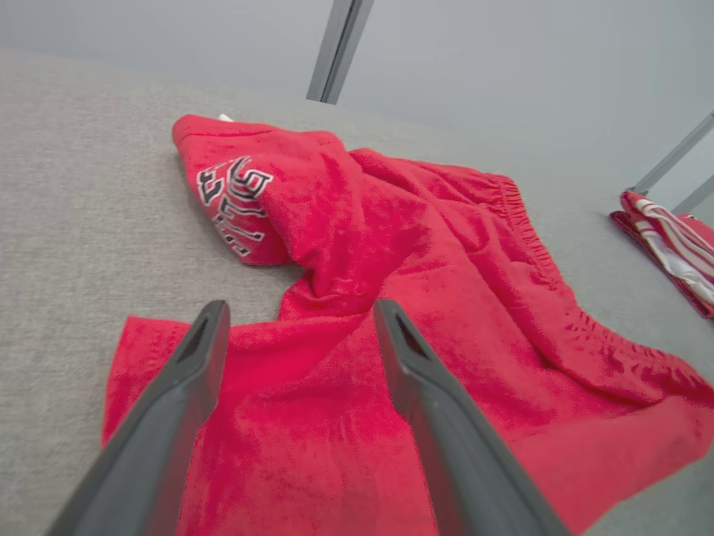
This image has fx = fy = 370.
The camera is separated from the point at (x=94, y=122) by 8 in.
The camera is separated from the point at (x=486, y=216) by 9 in.
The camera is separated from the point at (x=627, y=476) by 6 in.
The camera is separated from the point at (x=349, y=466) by 5 in.
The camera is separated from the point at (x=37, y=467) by 4 in.
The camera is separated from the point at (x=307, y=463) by 5 in.
